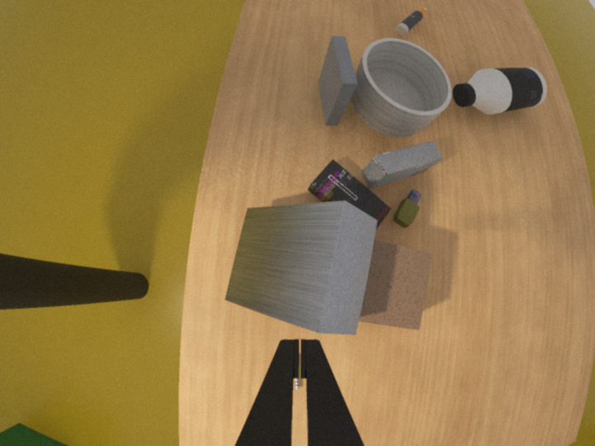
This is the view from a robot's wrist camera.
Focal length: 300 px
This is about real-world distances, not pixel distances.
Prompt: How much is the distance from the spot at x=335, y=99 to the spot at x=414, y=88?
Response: 0.144 m

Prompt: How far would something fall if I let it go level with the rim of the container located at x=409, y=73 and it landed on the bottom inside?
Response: 0.056 m

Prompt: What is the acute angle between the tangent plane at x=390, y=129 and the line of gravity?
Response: 5°

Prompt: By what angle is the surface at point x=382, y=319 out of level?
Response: 0°

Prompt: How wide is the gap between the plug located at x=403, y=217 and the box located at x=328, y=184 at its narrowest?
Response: 0.010 m

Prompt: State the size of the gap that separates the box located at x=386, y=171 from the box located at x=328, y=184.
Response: 0.009 m

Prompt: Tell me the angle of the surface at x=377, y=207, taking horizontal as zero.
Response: 0°

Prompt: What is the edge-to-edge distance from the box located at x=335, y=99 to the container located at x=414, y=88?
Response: 0.019 m

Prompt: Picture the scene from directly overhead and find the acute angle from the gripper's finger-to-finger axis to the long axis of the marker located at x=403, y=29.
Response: 51°

